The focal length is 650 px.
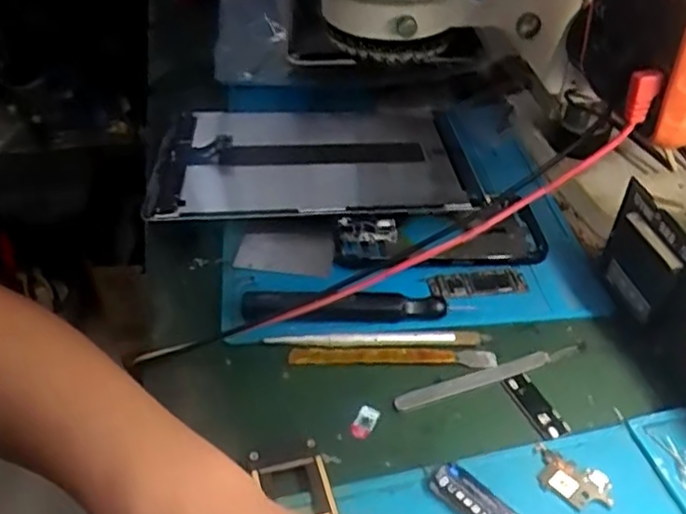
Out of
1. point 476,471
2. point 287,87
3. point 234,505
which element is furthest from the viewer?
point 287,87

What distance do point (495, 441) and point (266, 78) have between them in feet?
1.229

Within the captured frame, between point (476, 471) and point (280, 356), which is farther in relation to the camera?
point (280, 356)

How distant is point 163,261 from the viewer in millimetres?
443

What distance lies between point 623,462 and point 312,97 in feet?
1.263

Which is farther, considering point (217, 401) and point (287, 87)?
point (287, 87)

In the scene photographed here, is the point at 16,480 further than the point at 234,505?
Yes

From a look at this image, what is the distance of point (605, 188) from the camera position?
0.479m

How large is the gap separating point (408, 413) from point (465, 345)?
0.196ft

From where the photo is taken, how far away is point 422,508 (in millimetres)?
311

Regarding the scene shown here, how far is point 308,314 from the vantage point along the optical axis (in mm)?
389

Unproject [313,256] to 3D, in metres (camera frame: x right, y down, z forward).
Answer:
(-0.020, 0.000, 0.447)

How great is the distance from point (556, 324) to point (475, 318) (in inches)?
2.00

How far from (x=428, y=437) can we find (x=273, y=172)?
25.3cm

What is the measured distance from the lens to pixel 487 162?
0.528 metres

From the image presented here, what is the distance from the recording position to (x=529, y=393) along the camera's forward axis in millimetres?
366

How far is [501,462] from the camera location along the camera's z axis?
1.085 feet

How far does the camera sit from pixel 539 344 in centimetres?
39.4

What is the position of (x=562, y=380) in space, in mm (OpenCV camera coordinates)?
(126, 71, 373)

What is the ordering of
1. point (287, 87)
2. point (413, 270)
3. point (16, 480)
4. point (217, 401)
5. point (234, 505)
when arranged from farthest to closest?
1. point (16, 480)
2. point (287, 87)
3. point (413, 270)
4. point (217, 401)
5. point (234, 505)

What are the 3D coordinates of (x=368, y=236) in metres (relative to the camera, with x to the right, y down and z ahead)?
(0.018, -0.014, 0.455)

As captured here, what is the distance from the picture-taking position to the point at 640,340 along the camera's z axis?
0.378 metres

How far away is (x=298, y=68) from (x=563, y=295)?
30.2 centimetres
